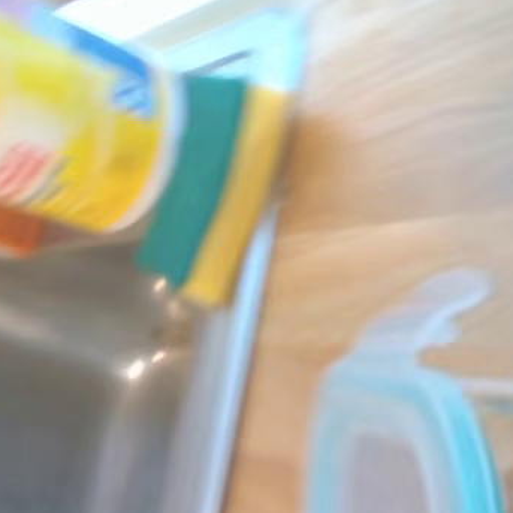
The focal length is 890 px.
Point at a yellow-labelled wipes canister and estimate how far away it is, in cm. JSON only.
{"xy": [17, 109], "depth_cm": 45.6}
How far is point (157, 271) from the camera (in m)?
0.443
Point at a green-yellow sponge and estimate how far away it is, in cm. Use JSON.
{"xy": [219, 184], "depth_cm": 42.7}
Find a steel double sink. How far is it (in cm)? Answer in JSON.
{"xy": [2, 468], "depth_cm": 74.9}
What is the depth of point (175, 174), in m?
0.453
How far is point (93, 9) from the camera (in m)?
0.804
